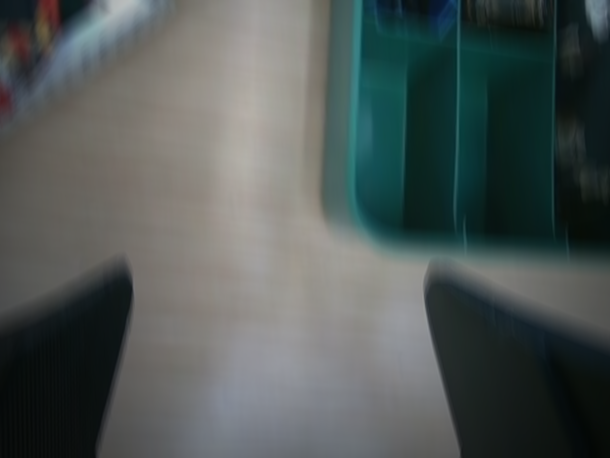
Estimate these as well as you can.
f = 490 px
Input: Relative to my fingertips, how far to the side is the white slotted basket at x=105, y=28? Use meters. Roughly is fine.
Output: 0.08 left
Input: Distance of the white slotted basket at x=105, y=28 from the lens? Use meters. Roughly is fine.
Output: 0.21
